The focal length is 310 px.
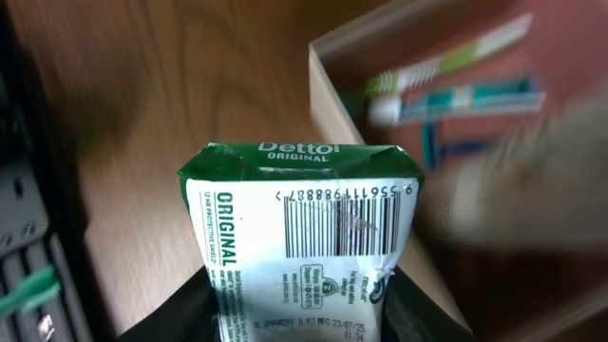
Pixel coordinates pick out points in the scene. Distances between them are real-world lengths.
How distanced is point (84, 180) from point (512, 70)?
38.5 cm

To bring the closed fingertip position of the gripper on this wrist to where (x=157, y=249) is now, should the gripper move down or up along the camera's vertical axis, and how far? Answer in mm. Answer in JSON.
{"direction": "down", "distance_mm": 32}

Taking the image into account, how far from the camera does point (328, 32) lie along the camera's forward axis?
282 millimetres

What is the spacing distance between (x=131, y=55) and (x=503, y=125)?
33.9 centimetres

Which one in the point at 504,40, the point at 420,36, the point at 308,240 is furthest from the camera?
the point at 504,40

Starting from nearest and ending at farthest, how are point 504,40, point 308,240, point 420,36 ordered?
point 308,240 < point 420,36 < point 504,40

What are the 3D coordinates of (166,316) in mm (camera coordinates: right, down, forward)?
(-26, 29, 60)

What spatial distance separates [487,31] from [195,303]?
0.982 feet

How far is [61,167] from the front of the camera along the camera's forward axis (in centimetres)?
27.6

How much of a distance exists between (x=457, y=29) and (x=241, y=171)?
10.24 inches

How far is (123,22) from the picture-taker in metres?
0.298

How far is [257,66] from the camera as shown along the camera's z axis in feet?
0.922

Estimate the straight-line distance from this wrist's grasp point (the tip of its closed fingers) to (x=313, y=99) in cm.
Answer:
17.2

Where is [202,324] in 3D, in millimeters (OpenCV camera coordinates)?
(-23, 35, 70)

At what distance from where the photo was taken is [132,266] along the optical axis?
25.7 centimetres

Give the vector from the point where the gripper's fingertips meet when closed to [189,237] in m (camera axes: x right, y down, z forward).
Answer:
(-0.094, 0.023, 0.164)

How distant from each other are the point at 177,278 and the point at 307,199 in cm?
23.2

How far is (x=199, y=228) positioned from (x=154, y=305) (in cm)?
23.2

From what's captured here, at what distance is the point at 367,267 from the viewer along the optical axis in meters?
0.068

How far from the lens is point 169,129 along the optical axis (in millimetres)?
276

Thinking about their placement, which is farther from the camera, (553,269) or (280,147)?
(553,269)

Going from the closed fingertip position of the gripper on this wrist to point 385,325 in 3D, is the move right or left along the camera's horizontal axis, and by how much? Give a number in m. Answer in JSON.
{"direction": "right", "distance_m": 0.022}

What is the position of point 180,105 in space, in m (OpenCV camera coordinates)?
(-0.110, -0.058, 0.280)

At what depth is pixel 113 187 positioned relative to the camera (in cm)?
27.0

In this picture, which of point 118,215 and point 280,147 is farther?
point 118,215

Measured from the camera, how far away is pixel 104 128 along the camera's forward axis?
280 millimetres
